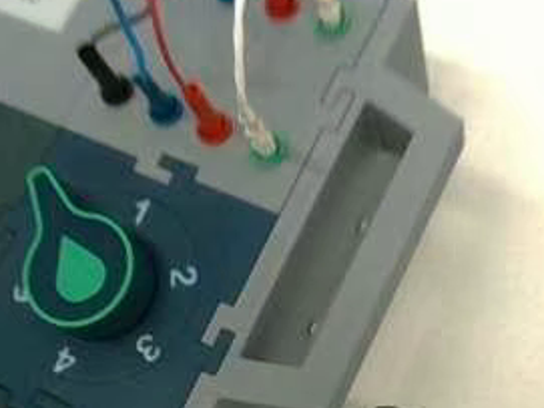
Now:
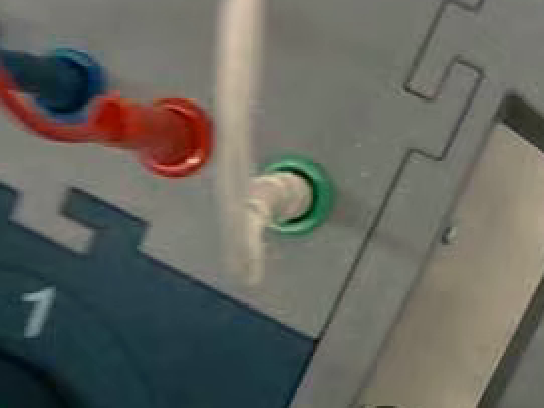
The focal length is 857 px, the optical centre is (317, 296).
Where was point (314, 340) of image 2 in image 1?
[275, 216]
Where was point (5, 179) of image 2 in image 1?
[131, 153]
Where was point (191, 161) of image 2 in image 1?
[222, 138]
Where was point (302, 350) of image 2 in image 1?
[268, 222]
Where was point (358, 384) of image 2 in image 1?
[293, 246]
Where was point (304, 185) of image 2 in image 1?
[273, 142]
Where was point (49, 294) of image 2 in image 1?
[147, 203]
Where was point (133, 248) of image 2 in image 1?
[191, 179]
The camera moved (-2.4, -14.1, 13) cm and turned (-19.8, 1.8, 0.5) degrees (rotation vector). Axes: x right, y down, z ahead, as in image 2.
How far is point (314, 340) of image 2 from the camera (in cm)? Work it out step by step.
In image 1: (275, 216)
Lens distortion: small
Corrected for the turn = (275, 216) rotated by (19.8, -1.8, -0.5) degrees = (240, -106)
Shift in y = -106 − 340 = -446 px
Pixels from centre = -106 − 296 = -402 px
Depth = (focal length × move down − pixels from centre × move ahead) ÷ shift = (857 × (-14.1) − (-402) × 13) ÷ (-446) = (-12083.7 − (-5226)) ÷ (-446) = -6857.7 ÷ (-446) = 15.4 cm
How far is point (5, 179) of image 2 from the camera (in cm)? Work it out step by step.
In image 1: (131, 153)
Lens distortion: small
Corrected for the turn = (131, 153) rotated by (19.8, -1.8, -0.5) degrees = (73, -185)
Shift in y = -185 − 179 = -364 px
Pixels from centre = -185 − 296 = -481 px
Depth = (focal length × move down − pixels from centre × move ahead) ÷ shift = (857 × (-14.1) − (-481) × 13) ÷ (-364) = (-12083.7 − (-6253)) ÷ (-364) = -5830.7 ÷ (-364) = 16.0 cm
